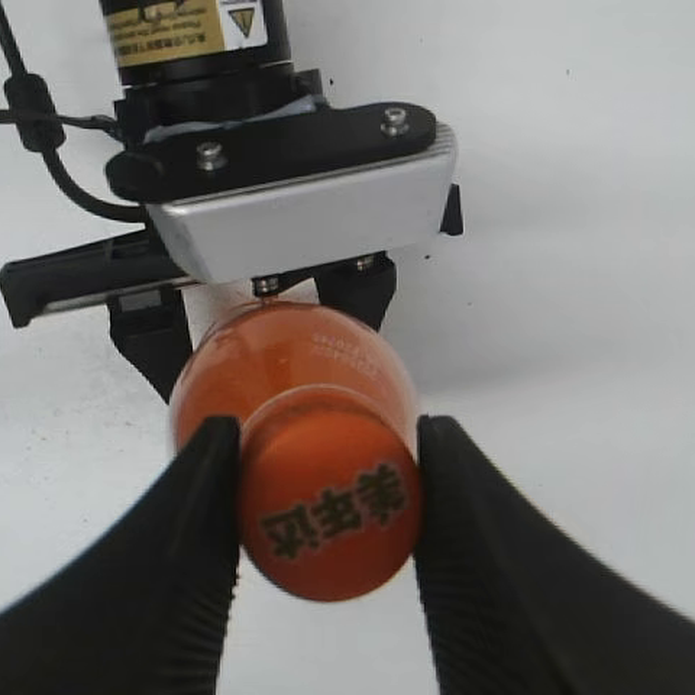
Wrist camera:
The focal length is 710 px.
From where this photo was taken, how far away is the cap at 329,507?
~10.1 centimeters
